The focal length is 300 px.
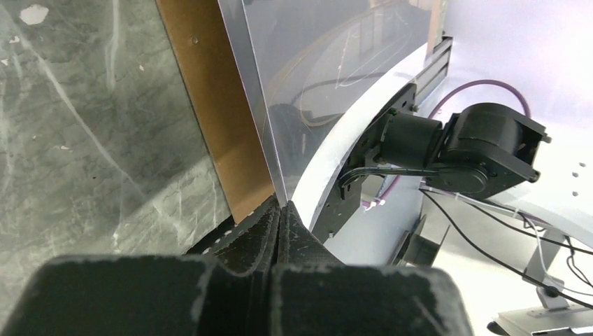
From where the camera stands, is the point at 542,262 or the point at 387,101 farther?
the point at 542,262

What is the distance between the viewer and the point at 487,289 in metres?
0.865

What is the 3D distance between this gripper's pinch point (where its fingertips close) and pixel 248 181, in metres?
0.067

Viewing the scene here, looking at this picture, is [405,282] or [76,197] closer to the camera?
[405,282]

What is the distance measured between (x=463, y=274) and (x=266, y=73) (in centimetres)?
97.5

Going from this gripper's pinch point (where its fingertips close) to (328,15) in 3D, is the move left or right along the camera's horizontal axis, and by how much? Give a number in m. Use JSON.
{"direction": "right", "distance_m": 0.030}

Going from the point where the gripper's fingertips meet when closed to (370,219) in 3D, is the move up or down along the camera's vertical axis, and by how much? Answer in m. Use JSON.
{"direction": "down", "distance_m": 0.057}

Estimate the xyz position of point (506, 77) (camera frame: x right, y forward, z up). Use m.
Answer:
(0.362, 0.512, 0.159)

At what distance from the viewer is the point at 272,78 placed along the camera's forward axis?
0.198m

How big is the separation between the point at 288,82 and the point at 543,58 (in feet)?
1.590

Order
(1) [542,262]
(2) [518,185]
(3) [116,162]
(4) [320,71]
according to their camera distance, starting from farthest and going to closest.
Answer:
(1) [542,262]
(2) [518,185]
(4) [320,71]
(3) [116,162]

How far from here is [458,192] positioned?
0.301 metres

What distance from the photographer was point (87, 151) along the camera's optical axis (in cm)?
12.5

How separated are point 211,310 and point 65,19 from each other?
12.2cm

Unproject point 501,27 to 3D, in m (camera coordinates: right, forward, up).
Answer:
(0.331, 0.479, 0.228)

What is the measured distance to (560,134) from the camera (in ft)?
1.669

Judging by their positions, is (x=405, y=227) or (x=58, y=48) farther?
(x=405, y=227)

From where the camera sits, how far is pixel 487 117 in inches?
11.46

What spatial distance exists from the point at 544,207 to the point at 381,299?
0.335 metres

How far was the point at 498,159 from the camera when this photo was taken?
0.879ft

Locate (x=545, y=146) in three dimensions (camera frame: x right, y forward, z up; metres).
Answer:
(0.245, 0.293, 0.023)

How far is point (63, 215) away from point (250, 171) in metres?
0.108

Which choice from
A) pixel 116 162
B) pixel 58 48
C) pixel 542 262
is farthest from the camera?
pixel 542 262

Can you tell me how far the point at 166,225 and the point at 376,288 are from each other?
158mm

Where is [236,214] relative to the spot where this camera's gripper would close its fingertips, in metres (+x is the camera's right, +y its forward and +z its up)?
(-0.035, 0.060, -0.013)

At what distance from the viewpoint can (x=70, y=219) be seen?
12.7 centimetres

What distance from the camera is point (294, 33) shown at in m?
0.202
